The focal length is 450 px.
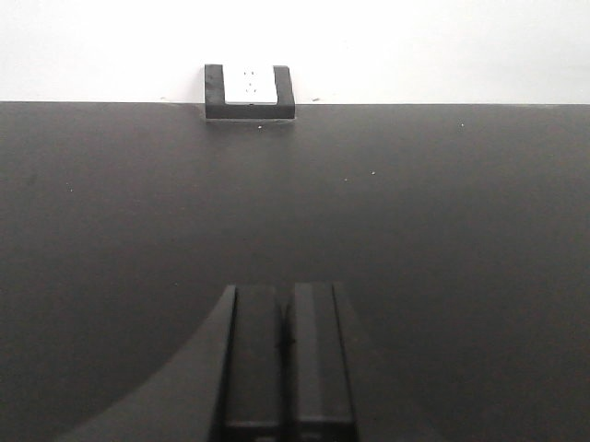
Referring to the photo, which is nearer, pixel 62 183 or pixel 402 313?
pixel 402 313

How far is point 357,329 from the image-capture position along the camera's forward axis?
98 mm

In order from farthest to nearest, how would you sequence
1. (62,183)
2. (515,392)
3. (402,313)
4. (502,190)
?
(502,190) > (62,183) > (402,313) > (515,392)

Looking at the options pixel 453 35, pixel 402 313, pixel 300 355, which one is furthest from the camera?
pixel 453 35

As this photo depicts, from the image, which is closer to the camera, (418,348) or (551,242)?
(418,348)

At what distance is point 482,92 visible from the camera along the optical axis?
2.935ft

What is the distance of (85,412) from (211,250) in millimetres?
175

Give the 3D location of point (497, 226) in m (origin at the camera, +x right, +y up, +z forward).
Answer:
(0.226, -0.026, 0.482)

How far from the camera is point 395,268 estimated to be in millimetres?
405

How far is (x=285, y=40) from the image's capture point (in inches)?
30.46

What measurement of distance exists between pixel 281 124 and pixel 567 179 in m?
0.41

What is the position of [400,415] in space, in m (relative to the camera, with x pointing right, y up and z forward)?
(0.018, -0.034, 0.072)

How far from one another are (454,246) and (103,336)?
0.32 metres

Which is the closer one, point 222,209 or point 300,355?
point 300,355

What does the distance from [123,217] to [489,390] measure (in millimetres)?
351

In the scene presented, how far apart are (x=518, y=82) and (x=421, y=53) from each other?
0.23m

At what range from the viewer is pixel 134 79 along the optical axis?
0.77 meters

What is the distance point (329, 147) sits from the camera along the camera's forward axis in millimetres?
656

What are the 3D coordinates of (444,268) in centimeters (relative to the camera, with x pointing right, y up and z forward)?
(14.5, -6.0, 40.9)

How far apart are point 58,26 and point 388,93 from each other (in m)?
0.57

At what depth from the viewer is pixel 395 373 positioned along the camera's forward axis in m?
0.30

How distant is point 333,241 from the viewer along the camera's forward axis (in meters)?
0.44

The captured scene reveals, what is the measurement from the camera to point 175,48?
2.462ft
